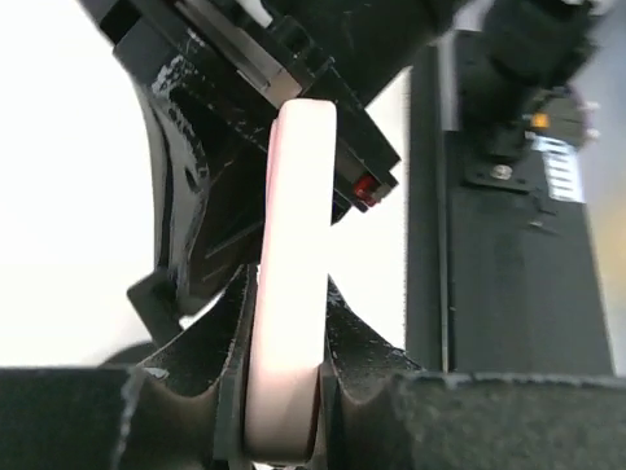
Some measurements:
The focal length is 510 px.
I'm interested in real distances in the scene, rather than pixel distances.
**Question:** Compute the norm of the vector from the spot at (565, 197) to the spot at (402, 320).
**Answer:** around 19.0cm

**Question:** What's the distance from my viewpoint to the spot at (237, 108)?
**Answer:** around 14.1cm

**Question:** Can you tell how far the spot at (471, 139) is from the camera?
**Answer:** around 45.9cm

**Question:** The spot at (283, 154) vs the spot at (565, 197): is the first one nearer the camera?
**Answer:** yes

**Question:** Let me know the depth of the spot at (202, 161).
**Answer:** around 14.9cm

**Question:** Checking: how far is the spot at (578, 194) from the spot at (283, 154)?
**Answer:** around 42.4cm

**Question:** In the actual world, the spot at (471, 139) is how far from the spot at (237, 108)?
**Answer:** around 36.1cm

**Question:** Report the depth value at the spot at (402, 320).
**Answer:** around 39.6cm

